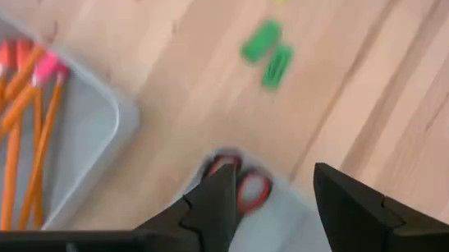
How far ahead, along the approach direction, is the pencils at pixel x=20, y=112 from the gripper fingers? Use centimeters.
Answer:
13.0
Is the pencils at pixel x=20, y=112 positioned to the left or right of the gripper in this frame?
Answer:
left
